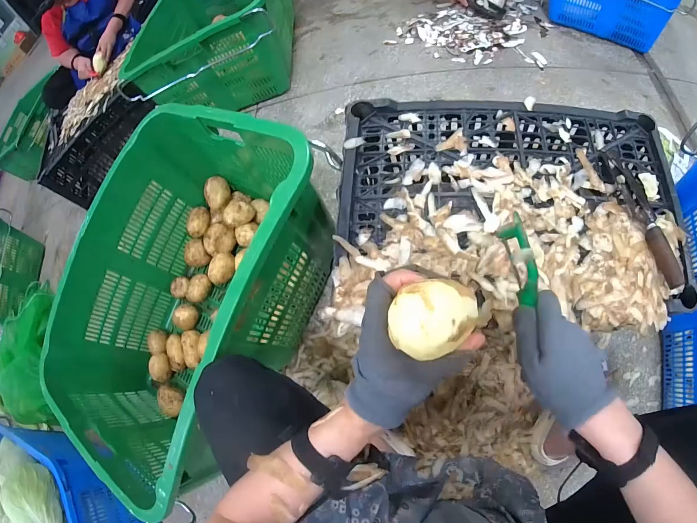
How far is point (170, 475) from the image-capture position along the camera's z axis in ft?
1.32

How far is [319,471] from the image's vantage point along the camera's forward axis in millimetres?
275

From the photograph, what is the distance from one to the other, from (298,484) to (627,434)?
286 millimetres

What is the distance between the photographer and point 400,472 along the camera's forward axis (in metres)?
0.51

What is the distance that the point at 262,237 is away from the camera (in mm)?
461

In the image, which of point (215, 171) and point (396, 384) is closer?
point (396, 384)

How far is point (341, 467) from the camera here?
28.4 cm

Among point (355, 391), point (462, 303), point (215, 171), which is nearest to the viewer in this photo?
point (462, 303)

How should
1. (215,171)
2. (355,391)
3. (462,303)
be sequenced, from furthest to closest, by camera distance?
1. (215,171)
2. (355,391)
3. (462,303)

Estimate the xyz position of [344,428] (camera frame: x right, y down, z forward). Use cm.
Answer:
(-0.7, 13.5, 27.3)

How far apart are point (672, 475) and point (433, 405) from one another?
18.82 inches

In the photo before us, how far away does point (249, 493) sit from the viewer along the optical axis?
27.0 centimetres

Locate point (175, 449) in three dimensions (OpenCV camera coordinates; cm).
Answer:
(-25.3, 24.6, 41.0)

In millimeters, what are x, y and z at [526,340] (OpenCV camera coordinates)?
(145, 65, 268)

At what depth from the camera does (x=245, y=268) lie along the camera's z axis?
455mm

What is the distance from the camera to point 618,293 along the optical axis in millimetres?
397

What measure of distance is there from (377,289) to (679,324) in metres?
0.70

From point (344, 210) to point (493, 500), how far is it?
47.6 centimetres

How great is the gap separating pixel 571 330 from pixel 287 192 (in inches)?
14.71

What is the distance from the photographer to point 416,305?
23.0 cm

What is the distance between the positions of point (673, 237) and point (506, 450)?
1.699ft

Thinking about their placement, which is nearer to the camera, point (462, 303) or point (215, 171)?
point (462, 303)
